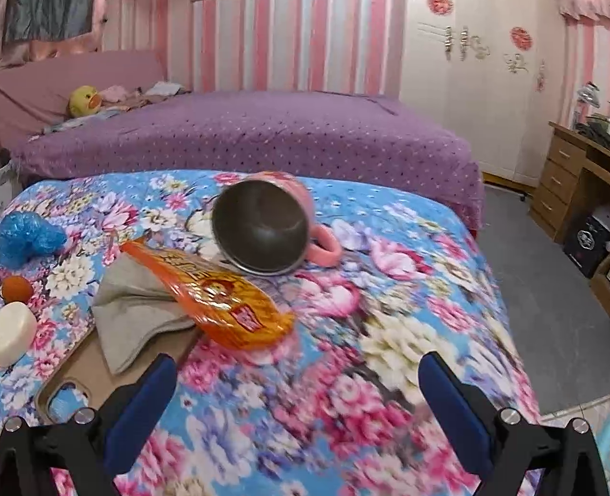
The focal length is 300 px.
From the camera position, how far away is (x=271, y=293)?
215 millimetres

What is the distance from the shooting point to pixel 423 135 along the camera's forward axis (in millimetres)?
851

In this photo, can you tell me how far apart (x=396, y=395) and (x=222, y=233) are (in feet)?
0.574

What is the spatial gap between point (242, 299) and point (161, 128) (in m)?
0.967

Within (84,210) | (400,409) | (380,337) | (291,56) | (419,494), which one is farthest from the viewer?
(291,56)

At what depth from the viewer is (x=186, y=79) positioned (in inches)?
96.59

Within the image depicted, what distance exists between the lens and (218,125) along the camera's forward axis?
88.5cm

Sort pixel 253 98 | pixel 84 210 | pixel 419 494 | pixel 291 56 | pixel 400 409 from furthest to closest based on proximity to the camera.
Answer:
pixel 291 56 → pixel 253 98 → pixel 84 210 → pixel 400 409 → pixel 419 494

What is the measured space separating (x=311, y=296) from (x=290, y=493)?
0.135 m

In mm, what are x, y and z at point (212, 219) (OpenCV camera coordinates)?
(-72, -23, 222)

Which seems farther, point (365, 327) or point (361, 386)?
point (365, 327)

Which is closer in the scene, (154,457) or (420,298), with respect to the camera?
(154,457)

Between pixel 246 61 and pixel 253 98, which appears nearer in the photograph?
pixel 253 98

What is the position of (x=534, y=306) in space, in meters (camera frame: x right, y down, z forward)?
(0.949, 0.222, 0.929)

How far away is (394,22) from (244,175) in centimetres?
267.7

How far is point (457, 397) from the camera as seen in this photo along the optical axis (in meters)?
0.073

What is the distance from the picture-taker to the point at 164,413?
12.8cm

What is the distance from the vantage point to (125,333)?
0.153 metres

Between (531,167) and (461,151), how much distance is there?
1.960 meters

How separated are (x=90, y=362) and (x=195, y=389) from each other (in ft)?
0.257

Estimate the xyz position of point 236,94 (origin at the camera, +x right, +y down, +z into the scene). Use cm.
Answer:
(-48.3, -111.7, 188.6)

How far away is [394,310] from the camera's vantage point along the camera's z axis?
195 millimetres

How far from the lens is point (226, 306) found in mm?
170
